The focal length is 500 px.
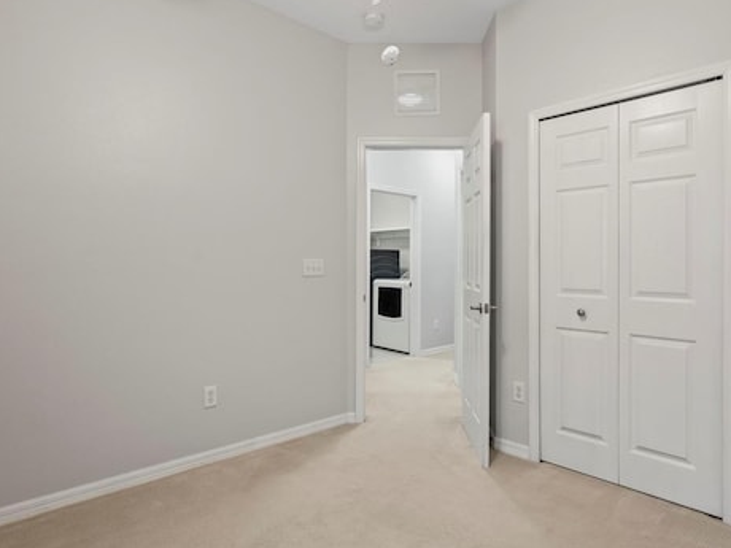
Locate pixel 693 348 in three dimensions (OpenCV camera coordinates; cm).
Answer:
(149, 34, 224)

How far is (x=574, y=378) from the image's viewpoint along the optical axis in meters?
2.67

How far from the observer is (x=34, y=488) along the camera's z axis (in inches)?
91.6

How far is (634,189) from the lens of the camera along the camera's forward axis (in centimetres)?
239

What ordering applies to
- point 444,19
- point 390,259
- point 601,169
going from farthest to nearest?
point 390,259, point 444,19, point 601,169

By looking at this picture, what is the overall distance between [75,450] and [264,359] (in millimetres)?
1053

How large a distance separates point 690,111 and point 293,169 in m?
2.18

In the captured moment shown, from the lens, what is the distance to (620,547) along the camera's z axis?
1.98 metres

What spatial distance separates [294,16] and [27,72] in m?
1.54

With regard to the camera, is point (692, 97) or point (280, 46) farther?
point (280, 46)

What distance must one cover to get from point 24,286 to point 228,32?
1.73 m

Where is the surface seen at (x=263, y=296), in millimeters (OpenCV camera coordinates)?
(-627, 132, 3076)

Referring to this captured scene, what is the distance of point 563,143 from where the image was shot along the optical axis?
2660mm

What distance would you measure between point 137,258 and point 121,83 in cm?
88

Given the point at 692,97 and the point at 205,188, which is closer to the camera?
the point at 692,97

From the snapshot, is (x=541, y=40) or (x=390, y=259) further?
(x=390, y=259)

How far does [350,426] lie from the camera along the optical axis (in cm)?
346

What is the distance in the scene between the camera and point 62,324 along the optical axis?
2379 millimetres

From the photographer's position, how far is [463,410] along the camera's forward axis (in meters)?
3.51

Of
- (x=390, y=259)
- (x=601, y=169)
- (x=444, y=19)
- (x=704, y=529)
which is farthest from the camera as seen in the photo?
(x=390, y=259)

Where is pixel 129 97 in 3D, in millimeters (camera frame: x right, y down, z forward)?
(-1201, -901, 2530)

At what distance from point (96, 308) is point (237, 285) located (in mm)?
752

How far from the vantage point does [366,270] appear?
139 inches
